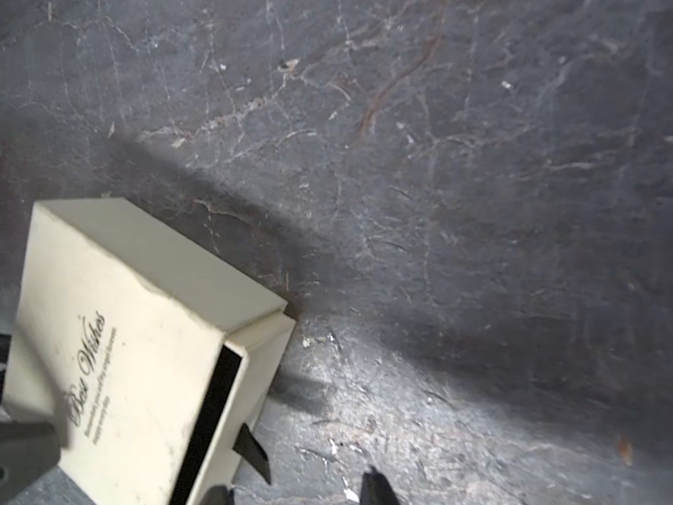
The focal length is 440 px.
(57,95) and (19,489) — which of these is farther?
(57,95)

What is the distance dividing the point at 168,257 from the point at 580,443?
0.408 ft

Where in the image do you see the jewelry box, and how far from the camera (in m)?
[119,365], 0.125 m

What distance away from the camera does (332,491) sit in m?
0.14

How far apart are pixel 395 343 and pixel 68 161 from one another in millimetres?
148

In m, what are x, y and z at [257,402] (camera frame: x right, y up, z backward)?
(-0.026, -0.045, -0.140)

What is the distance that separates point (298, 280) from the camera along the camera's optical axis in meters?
0.14

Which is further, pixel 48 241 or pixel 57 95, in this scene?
pixel 57 95

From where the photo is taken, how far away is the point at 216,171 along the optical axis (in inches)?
5.81

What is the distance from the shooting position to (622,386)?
11.3 centimetres

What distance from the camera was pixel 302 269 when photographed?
140 mm

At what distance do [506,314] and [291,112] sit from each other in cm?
8.1

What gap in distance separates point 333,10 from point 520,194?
0.227ft

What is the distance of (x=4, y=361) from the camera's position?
0.16 m

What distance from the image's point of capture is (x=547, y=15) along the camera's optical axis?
110 millimetres

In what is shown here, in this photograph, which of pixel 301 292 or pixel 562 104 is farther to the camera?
pixel 301 292

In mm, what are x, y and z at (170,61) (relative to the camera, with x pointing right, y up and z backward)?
(-58, 61, -150)

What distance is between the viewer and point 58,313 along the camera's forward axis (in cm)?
13.3
